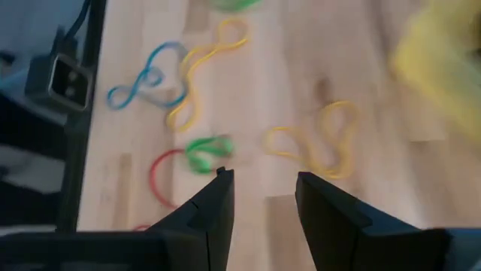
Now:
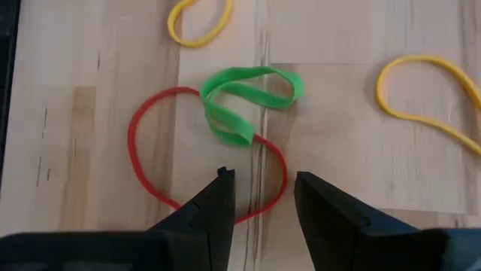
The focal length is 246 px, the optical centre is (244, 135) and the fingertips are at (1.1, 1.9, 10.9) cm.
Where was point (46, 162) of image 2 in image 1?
[105, 192]
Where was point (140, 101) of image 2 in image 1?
[155, 157]
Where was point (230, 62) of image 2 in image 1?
[198, 136]
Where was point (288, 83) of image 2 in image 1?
[226, 143]
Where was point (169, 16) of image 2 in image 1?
[168, 116]
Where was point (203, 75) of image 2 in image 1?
[186, 142]
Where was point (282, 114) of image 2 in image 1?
[224, 158]
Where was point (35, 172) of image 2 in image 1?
[99, 197]
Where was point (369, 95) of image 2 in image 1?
[261, 146]
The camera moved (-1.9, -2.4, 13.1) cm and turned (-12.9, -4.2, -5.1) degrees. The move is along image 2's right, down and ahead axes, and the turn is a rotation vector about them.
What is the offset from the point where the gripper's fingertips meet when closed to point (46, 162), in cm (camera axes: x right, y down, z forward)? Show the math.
Match in image 1: (105, 192)
Lens distortion: small
With the camera's turn undone = (105, 192) rotated by (12.9, 4.2, 5.1) degrees = (129, 124)
Shift in x = 129 - 46 = 83 px
Pixels from centre = 129 - 244 = -115 px
Depth = (focal length * move right - pixels from centre * move ahead) / shift = (246 * (-1.9) - (-115) * 13.1) / 83 = (-467.4 - (-1506.5)) / 83 = 1039.1 / 83 = 12.5 cm
Right of the camera = (x - centre x) * depth / focal length = (46 - 244) * 12.5 / 246 = -10.1 cm
Down from the camera = (y - centre y) * depth / focal length = (162 - 135) * 12.5 / 246 = 1.4 cm
From the fingertips = (right, down, depth) - fingertips = (-10.1, 1.4, 12.5) - (1.1, 1.9, 10.9) = (-11.2, -0.5, 1.6) cm
Between the fingers? no
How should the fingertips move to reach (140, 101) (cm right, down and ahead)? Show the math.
Match in image 1: (155, 157)
Lens distortion: small
With the camera's turn undone = (155, 157) rotated by (12.9, 4.2, 5.1) degrees = (175, 94)
Shift in x = 175 - 140 = 35 px
Pixels from centre = 175 - 244 = -69 px
Depth = (focal length * move right - pixels from centre * move ahead) / shift = (246 * (-1.9) - (-69) * 13.1) / 35 = (-467.4 - (-903.9)) / 35 = 436.5 / 35 = 12.5 cm
Right of the camera = (x - centre x) * depth / focal length = (140 - 244) * 12.5 / 246 = -5.3 cm
Down from the camera = (y - centre y) * depth / focal length = (101 - 135) * 12.5 / 246 = -1.7 cm
From the fingertips = (right, down, depth) - fingertips = (-5.3, -1.7, 12.5) - (1.1, 1.9, 10.9) = (-6.4, -3.6, 1.6) cm
Between the fingers? no
